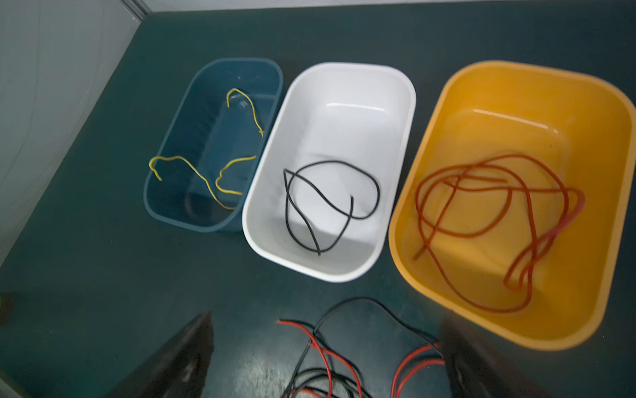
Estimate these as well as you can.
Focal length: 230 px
[request] Distance of the orange bin located at (x=590, y=113) from the lens?
a) 221 millimetres
b) 996 millimetres
c) 469 millimetres
[reply] a
[request] Distance of point (x=456, y=354) from the lens?
a) 45 millimetres
b) 82 millimetres
[reply] b
[request] What is the distance between the camera and point (x=510, y=204)?
a) 124 millimetres
b) 252 millimetres
c) 87 millimetres
d) 177 millimetres
[reply] b
[request] How far off is point (x=120, y=215) from whoever took this picture?
a) 418 millimetres
b) 918 millimetres
[reply] a
[request] Which one is more distant from the lens: point (x=483, y=360) or point (x=328, y=285)?
a) point (x=483, y=360)
b) point (x=328, y=285)
[reply] b
